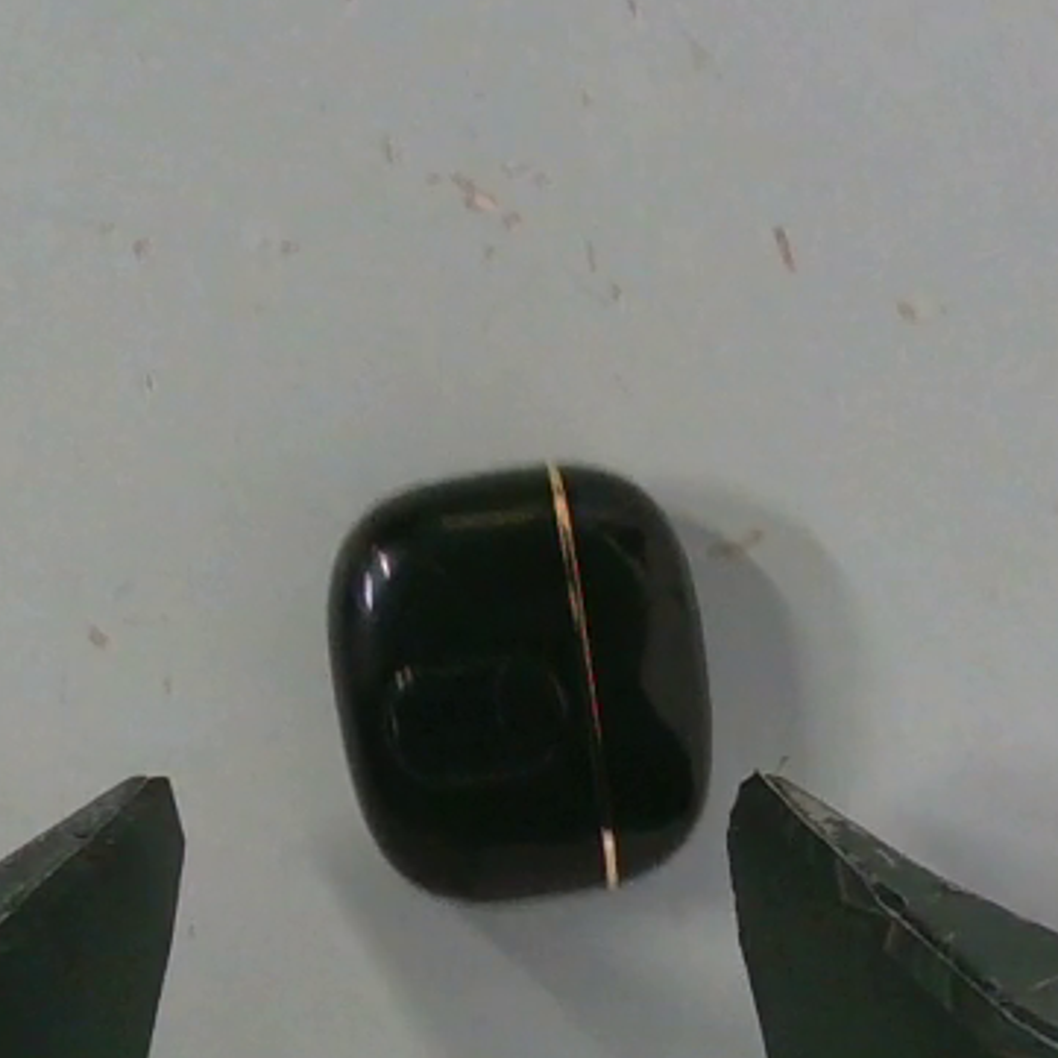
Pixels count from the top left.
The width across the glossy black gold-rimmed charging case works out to 43 mm.
